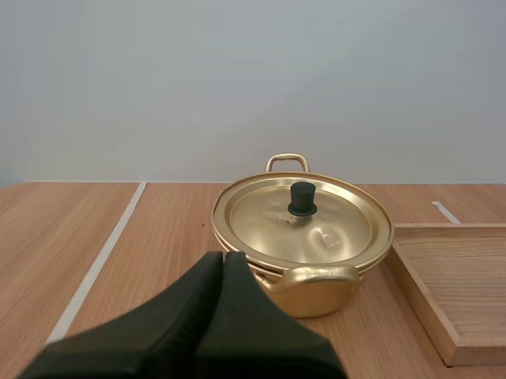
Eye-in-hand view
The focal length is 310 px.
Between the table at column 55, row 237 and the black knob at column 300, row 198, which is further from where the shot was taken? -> table
